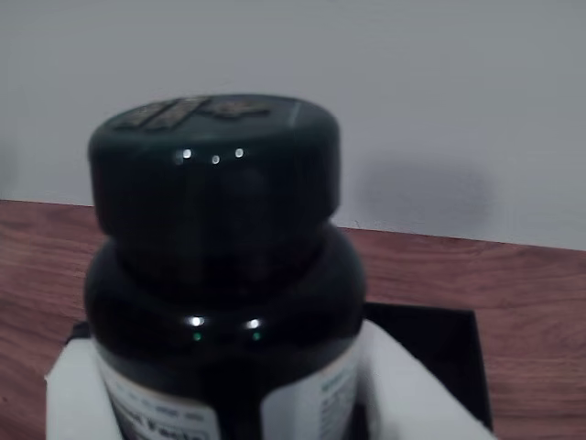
The range from the camera to the surface at (462, 45) is 0.332 m.
Straight-line distance, the surface at (417, 61) to the surface at (395, 110): 0.053 m.
The actual distance between the surface at (437, 23) and the surface at (297, 60) is close to 0.138 m.
Seen from the camera, of the surface at (116, 24) and the surface at (437, 23) the further one is the surface at (116, 24).
